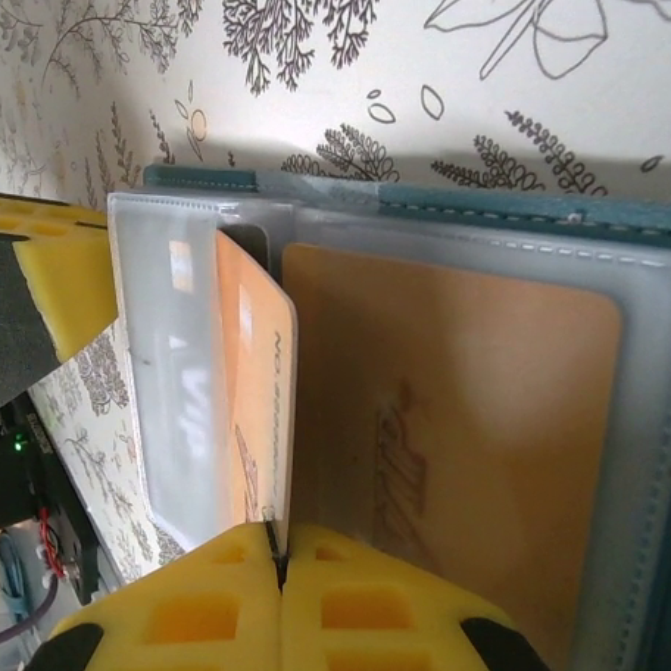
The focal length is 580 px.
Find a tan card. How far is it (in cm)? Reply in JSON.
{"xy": [258, 312], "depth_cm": 8.8}
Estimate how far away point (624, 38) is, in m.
0.06
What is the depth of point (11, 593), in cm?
68.4
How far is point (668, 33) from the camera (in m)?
0.06
